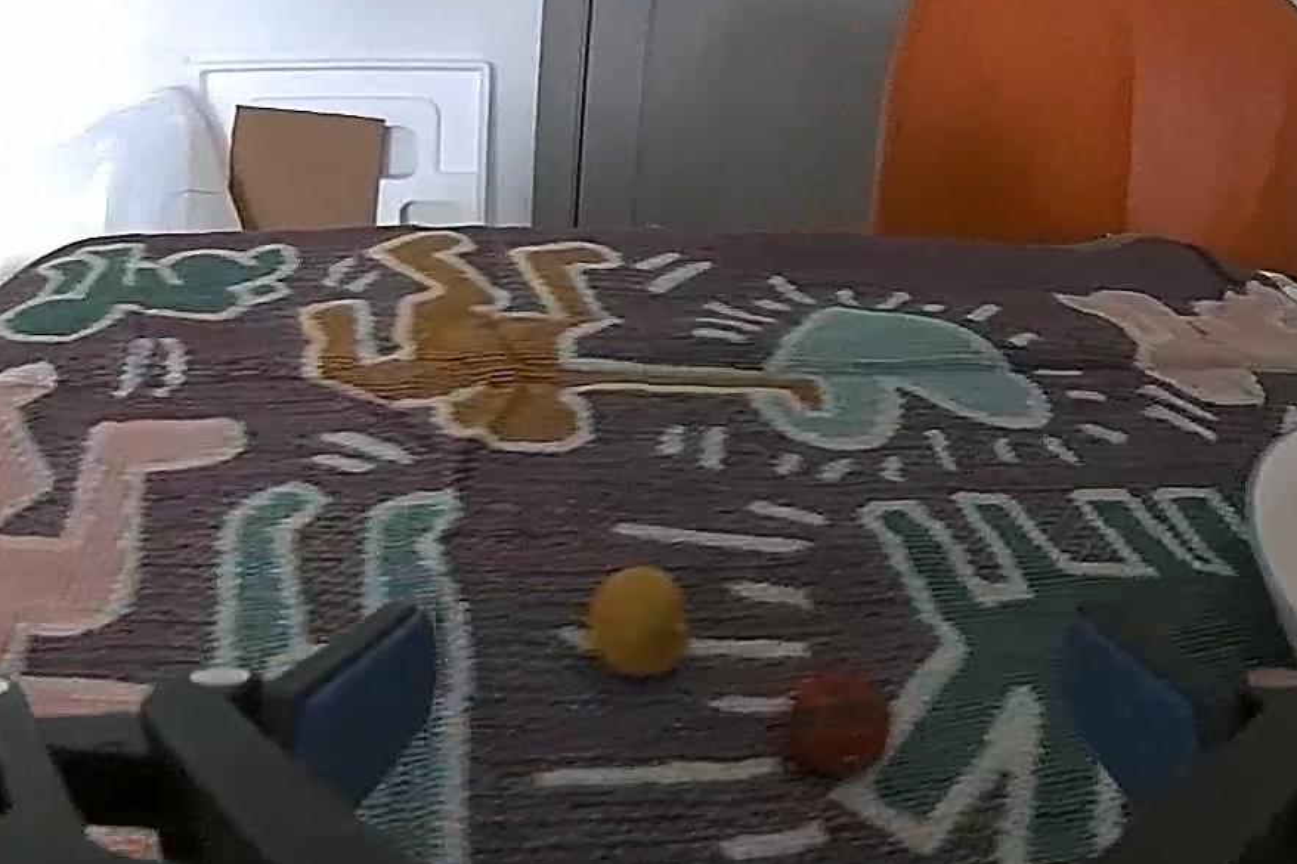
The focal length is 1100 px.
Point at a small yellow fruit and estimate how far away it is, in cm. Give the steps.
Pixel: (635, 621)
Edge pixels: (637, 566), (637, 678)
Apparent size = 678 - 566 = 112 px
Real size ~ 2.8 cm
Distance = focal length * real size / apparent size = 1100 * 2.8 / 112 = 27.5 cm
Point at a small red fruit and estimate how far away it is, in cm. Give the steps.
Pixel: (838, 720)
Edge pixels: (774, 725), (890, 725)
Apparent size = 890 - 774 = 116 px
Real size ~ 2.7 cm
Distance = focal length * real size / apparent size = 1100 * 2.7 / 116 = 25.6 cm
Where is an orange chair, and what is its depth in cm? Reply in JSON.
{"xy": [1121, 108], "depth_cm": 83.4}
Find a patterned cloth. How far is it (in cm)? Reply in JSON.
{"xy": [470, 464], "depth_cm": 33.2}
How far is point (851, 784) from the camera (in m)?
0.242
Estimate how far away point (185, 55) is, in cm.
149.8
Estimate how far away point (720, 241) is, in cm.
53.2
